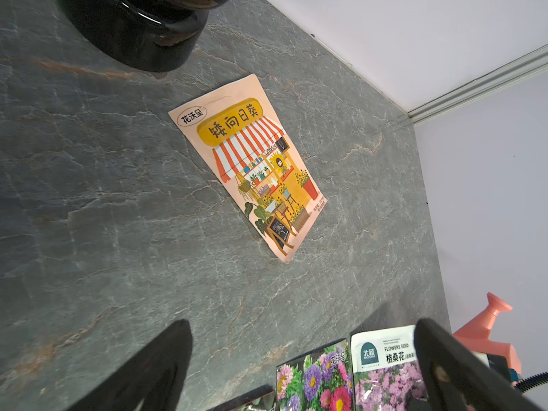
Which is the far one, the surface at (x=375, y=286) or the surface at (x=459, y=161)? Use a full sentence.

Comparing how far the surface at (x=375, y=286) and the surface at (x=459, y=161) are from the camera, the farther is the surface at (x=459, y=161).

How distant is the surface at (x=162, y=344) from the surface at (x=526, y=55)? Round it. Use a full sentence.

As the crow flies, the surface at (x=526, y=55) to the surface at (x=162, y=344) is 0.80 meters.

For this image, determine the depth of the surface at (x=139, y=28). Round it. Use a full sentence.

The distance between the lens and the surface at (x=139, y=28) is 0.16 meters.

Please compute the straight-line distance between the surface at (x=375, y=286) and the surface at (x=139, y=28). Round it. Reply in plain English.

Straight-line distance, the surface at (x=375, y=286) to the surface at (x=139, y=28): 0.39 meters.

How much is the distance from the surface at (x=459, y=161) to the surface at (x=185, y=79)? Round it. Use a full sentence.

In the real scene, the surface at (x=459, y=161) and the surface at (x=185, y=79) are separated by 0.65 meters, point to point.

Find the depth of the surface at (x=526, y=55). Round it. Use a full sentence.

The z-distance from the camera to the surface at (x=526, y=55) is 0.45 meters.

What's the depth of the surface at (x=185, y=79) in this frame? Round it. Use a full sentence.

The picture puts the surface at (x=185, y=79) at a depth of 0.22 meters.

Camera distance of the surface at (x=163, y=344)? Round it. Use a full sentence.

Seen from the camera, the surface at (x=163, y=344) lies at a depth of 0.09 meters.

